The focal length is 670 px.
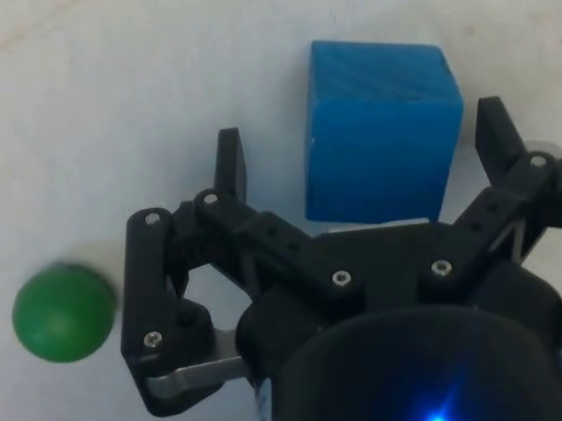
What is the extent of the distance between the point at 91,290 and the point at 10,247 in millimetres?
46

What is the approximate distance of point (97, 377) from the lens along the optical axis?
36.2cm

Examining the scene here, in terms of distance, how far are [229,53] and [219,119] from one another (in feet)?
0.09

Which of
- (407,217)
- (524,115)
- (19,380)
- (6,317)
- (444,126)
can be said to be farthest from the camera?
(19,380)

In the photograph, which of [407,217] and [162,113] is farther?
[162,113]

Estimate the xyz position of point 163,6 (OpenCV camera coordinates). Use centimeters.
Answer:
(-4.3, -7.5, 24.8)

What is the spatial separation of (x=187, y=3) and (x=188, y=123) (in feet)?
0.16

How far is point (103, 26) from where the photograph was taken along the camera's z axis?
0.828ft

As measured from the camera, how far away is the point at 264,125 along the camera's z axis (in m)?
0.28

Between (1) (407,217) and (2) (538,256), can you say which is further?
(2) (538,256)

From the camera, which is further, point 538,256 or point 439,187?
point 538,256

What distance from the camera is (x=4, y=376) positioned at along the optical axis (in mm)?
362

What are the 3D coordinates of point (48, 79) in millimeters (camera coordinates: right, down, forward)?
(-91, -51, 264)

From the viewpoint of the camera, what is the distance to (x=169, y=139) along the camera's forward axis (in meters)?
0.28

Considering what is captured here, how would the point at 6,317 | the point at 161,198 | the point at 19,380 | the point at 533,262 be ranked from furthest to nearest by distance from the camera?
1. the point at 19,380
2. the point at 6,317
3. the point at 533,262
4. the point at 161,198

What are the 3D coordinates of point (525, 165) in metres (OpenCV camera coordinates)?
(0.065, -0.012, 0.179)

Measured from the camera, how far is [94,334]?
29.9 centimetres

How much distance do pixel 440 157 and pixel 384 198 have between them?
0.02m

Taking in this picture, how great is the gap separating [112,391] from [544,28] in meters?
0.28

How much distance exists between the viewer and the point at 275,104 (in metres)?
0.27

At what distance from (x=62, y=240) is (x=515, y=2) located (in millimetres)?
215

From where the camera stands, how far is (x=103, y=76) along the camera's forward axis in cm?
26.3

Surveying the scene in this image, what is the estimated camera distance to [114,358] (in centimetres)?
35.4
